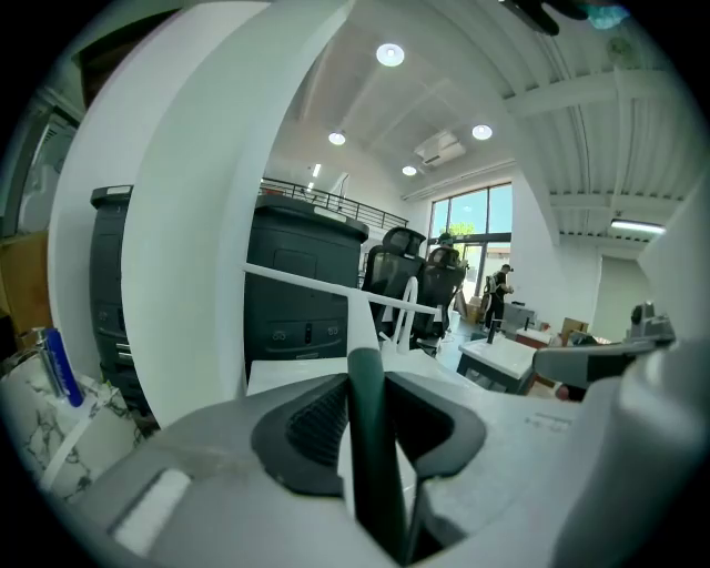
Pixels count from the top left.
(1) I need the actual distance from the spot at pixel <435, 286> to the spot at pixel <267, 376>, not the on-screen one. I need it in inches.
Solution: ~54.8 inches
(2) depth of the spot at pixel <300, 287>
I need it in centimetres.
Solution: ~58.5 centimetres
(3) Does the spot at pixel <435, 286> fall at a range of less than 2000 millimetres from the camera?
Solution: yes
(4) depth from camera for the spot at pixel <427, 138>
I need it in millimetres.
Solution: ~4033 millimetres
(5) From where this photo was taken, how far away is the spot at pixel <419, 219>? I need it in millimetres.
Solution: ~6359 millimetres
